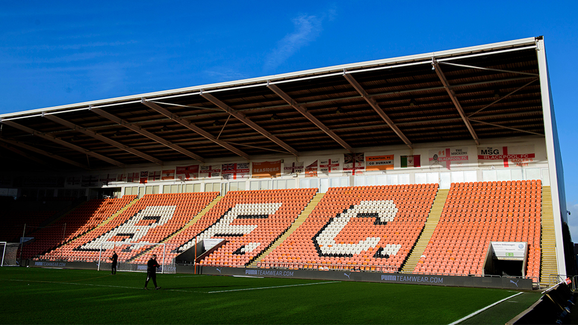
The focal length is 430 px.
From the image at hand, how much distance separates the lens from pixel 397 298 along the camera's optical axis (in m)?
13.9

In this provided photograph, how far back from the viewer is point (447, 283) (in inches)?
824

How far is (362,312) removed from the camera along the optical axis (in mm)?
10539

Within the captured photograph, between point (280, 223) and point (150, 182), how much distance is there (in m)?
17.7

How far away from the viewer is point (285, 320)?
9.08 meters

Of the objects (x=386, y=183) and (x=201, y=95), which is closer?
(x=201, y=95)

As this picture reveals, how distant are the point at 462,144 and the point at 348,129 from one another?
9167 mm

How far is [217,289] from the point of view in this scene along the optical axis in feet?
51.6

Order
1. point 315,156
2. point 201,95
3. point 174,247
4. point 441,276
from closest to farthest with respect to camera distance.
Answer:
point 441,276
point 201,95
point 174,247
point 315,156

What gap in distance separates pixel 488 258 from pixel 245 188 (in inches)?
897

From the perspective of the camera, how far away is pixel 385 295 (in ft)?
48.9

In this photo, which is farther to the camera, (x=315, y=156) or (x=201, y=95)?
(x=315, y=156)

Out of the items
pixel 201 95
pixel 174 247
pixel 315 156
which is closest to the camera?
pixel 201 95

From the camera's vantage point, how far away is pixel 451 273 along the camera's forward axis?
72.6 feet

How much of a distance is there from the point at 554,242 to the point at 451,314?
17.3 m

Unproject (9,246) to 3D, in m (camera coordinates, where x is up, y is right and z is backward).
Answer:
(-6.66, -22.17, -33.84)

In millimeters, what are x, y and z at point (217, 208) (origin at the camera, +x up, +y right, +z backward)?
(-4077, -6368, -37781)

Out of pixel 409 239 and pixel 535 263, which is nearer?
pixel 535 263

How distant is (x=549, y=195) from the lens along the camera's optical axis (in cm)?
2838

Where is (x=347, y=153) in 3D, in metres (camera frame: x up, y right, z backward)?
(0.75, 5.01, -36.78)

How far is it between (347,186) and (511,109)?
1411 centimetres

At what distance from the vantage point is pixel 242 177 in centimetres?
4050

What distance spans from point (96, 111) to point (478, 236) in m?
26.0
